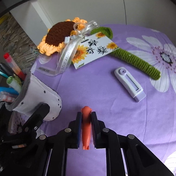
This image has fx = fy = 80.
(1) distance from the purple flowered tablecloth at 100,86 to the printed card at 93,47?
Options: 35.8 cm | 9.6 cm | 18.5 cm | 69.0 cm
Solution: 9.6 cm
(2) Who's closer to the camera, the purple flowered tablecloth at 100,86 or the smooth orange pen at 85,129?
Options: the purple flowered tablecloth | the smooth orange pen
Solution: the smooth orange pen
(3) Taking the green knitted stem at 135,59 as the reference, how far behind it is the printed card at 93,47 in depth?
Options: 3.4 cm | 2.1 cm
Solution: 3.4 cm
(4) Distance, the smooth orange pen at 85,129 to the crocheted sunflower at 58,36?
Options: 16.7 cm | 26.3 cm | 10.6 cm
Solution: 26.3 cm
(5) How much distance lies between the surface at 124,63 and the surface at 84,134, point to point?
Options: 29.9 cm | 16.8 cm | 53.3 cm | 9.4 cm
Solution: 16.8 cm
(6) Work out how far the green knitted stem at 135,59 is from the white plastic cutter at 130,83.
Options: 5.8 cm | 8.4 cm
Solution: 5.8 cm
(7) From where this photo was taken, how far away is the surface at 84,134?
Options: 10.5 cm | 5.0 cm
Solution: 10.5 cm
